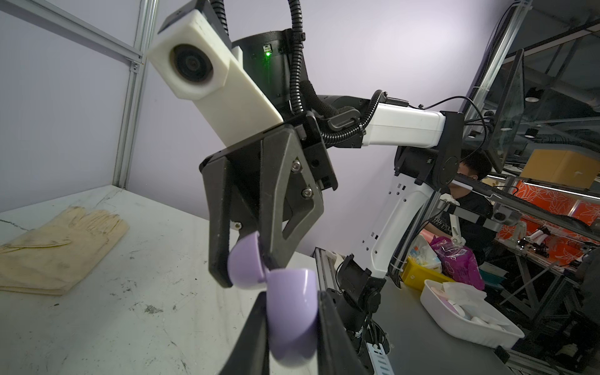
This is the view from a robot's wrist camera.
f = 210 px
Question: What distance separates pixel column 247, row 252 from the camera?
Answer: 9.5 cm

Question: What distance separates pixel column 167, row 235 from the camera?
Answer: 55.3 cm

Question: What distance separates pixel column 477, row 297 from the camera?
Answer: 67.3 cm

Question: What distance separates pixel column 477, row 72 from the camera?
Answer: 65.3 cm

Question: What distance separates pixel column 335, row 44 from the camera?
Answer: 64.2 cm

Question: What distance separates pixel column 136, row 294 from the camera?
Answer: 37.3 cm

